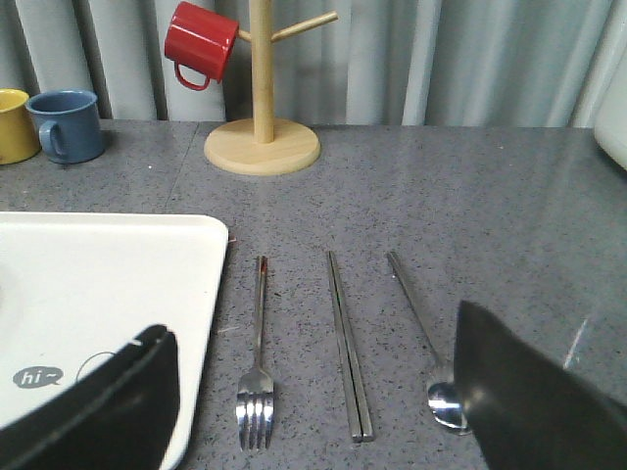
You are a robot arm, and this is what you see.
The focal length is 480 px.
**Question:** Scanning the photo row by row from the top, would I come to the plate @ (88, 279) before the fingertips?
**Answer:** yes

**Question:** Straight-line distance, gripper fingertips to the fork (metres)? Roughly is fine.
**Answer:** approximately 0.23 m

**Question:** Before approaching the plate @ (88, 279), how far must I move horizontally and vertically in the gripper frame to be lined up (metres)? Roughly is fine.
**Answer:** left by 0.19 m and down by 0.12 m

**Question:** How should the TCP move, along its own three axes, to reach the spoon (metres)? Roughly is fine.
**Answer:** right by 0.09 m, down by 0.16 m and forward by 0.17 m

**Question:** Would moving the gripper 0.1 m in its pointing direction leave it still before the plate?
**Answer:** yes

